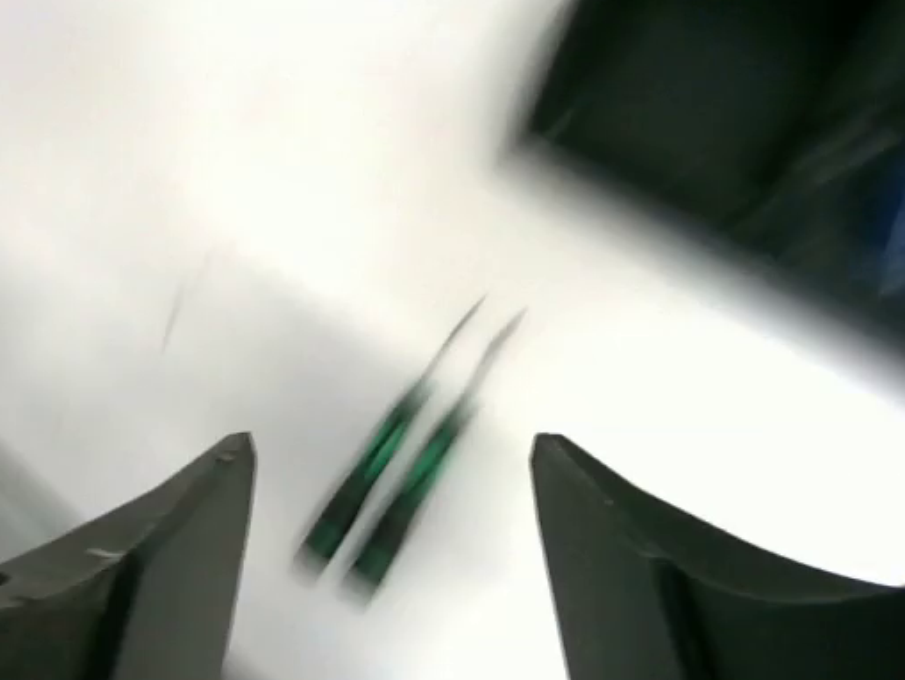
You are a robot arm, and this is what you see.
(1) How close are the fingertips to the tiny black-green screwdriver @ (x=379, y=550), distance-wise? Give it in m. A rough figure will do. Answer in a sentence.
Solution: Right now, the tiny black-green screwdriver @ (x=379, y=550) is 0.20 m from the gripper tips.
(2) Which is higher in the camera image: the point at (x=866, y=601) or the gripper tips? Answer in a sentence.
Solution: In the camera image, the gripper tips appear higher than the point at (x=866, y=601).
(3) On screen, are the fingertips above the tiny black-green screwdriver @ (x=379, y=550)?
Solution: Yes.
